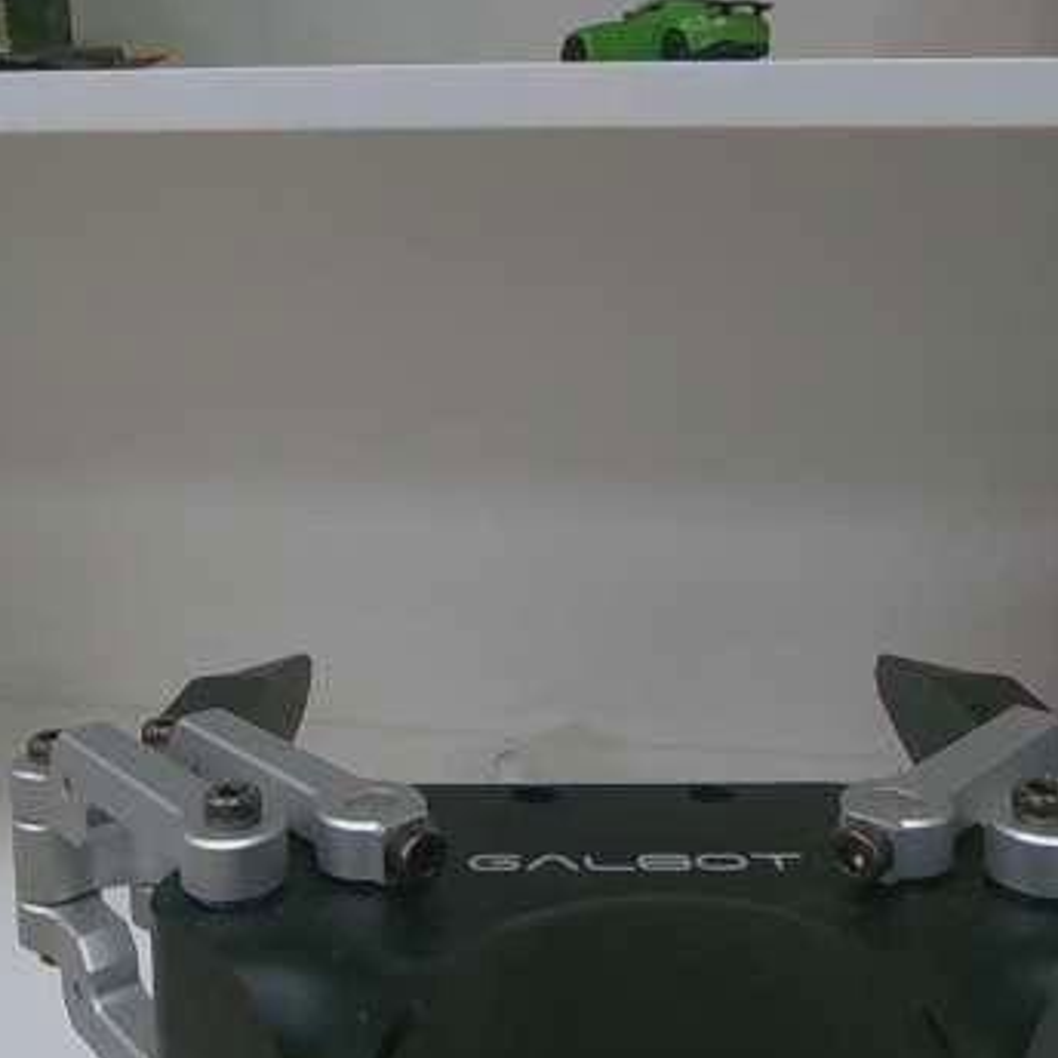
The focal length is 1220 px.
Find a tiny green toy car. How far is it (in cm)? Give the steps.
Pixel: (668, 29)
Edges: (576, 30), (769, 26)
Size in the image = √((769 − 576)² + (30 − 26)²) = 193 px
Physical size ≈ 7.1 cm
Distance = focal length × physical size / size in the image = 1220 × 7.1 / 193 = 44.9 cm
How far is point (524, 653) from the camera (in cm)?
64.9
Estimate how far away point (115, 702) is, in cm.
69.2
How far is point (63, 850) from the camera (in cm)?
16.1
